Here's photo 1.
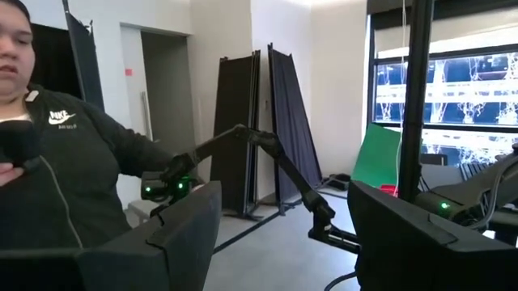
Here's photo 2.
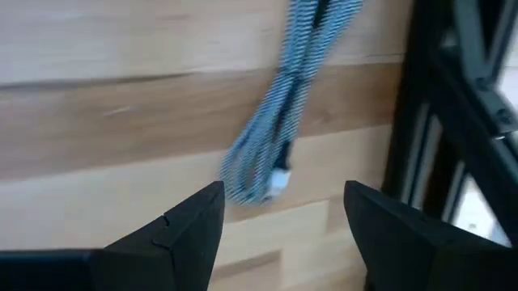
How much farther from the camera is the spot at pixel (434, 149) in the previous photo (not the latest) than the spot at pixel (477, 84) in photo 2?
3.11 m
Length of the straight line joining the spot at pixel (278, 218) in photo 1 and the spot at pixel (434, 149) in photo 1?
2.13 m
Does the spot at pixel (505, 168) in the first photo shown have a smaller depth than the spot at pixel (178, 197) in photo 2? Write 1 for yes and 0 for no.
0
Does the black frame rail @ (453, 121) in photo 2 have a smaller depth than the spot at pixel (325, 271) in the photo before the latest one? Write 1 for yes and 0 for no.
1
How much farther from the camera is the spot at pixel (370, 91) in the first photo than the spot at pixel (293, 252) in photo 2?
3.33 m
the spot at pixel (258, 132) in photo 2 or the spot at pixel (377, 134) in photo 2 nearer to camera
the spot at pixel (258, 132) in photo 2
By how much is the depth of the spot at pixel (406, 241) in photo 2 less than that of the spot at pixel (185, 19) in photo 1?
3.34 m
